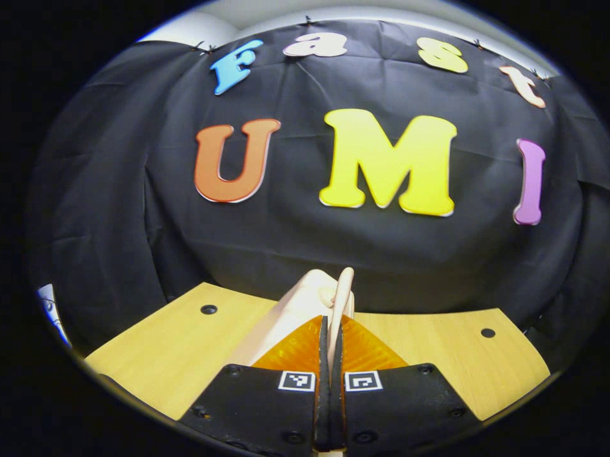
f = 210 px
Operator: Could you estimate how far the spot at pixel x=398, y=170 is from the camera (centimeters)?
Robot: The spot at pixel x=398, y=170 sits about 39.3 centimeters away.
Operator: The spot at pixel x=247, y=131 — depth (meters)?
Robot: Around 0.500 meters.
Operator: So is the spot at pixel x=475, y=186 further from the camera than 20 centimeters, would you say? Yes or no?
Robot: Yes.
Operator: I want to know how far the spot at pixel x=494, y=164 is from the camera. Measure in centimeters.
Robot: Looks like 30.5 centimeters.
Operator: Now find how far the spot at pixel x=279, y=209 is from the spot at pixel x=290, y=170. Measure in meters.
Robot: I get 0.115 meters.
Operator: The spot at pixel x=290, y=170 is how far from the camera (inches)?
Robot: Depth: 18.9 inches.
